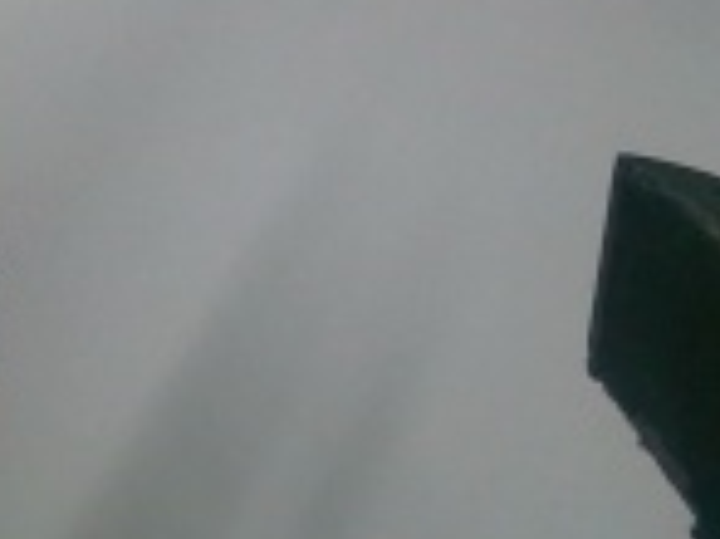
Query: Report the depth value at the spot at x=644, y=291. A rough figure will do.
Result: 10 cm
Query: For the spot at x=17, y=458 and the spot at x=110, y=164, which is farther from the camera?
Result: the spot at x=110, y=164
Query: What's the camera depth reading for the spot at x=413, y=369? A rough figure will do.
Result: 21 cm
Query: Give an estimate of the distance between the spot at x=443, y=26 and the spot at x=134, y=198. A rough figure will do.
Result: 8 cm
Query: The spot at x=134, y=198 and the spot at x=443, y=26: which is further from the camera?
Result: the spot at x=443, y=26
